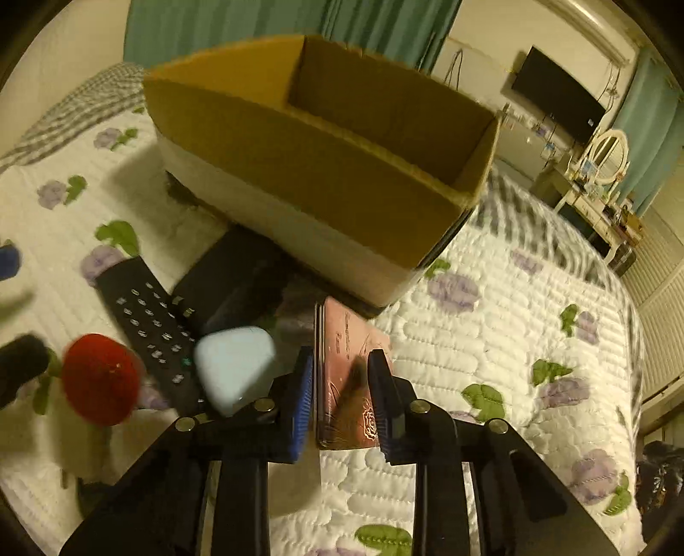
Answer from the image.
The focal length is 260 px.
How far is the spot at pixel (246, 235) from where the picture was taken, in cm? Roughly is fine. -> Around 15 cm.
Depth of the spot at pixel (494, 353) from the viewer, in cm? Roughly is fine. -> Around 17 cm.
Could you figure out which of the spot at pixel (281, 163) and the spot at pixel (252, 204) is farther away? -> The spot at pixel (252, 204).
How far off is the spot at pixel (371, 249) from the spot at pixel (252, 204), in cm? Roughly is fine. -> Around 7 cm.
